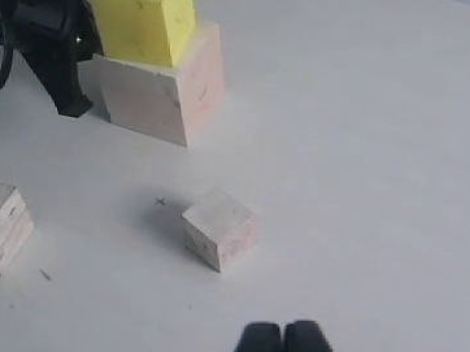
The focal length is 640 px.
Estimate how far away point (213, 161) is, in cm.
56.1
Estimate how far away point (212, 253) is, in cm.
47.4
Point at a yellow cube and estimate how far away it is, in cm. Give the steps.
Position in the image: (142, 5)
Edge pixels: (91, 1), (197, 16)
Span in the image = √((197 - 91)² + (16 - 1)²) = 107 px
Real span ≈ 8.7 cm
Distance = focal length · real span / span in the image = 640 · 8.7 / 107 = 52.0 cm
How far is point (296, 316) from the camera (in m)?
0.465
